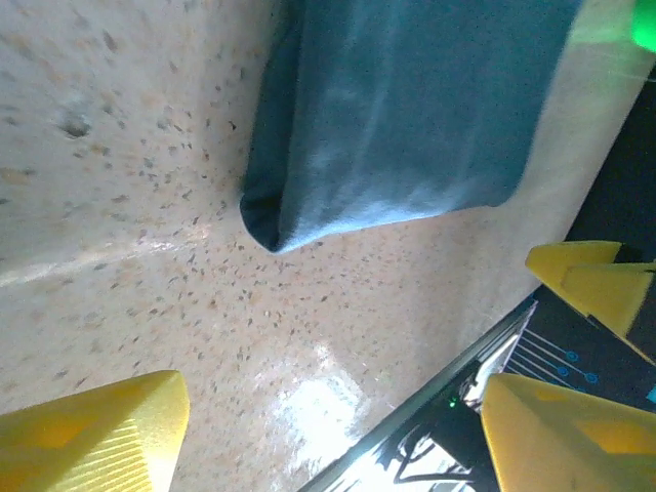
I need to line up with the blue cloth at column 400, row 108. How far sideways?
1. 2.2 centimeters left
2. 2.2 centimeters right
2. 2.2 centimeters right
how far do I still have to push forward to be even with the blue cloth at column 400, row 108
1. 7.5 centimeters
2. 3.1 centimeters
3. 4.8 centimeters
1. 7.5 centimeters
